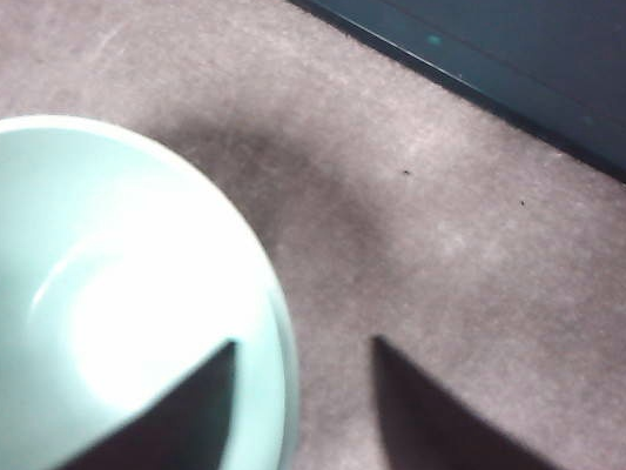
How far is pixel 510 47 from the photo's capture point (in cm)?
15.6

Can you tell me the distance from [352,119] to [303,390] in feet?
0.278

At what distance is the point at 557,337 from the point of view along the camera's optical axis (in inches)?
6.01

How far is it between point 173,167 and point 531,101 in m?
0.102

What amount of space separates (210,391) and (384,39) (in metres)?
0.114

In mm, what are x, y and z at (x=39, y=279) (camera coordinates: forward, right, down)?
(161, -84, 13)

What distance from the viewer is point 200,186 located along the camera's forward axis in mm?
113

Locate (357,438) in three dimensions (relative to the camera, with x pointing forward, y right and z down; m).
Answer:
(0.159, 0.013, 0.060)

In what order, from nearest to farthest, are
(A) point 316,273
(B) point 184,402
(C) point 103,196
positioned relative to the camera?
(B) point 184,402, (C) point 103,196, (A) point 316,273

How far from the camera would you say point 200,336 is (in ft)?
0.527

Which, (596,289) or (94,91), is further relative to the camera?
(94,91)

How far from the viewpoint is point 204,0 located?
0.174 metres

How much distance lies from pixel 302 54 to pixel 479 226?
77mm

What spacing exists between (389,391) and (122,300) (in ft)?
0.323

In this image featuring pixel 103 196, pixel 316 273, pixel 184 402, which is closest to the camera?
pixel 184 402

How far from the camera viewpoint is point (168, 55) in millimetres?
174

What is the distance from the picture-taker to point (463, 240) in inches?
6.21

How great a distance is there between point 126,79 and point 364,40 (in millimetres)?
80

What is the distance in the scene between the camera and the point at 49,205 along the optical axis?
14.4cm

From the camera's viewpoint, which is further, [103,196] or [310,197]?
[310,197]

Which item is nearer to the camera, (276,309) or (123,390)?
(276,309)

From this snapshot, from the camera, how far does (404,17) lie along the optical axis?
0.159 m

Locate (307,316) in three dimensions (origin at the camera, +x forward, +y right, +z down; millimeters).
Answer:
(163, -2, 25)
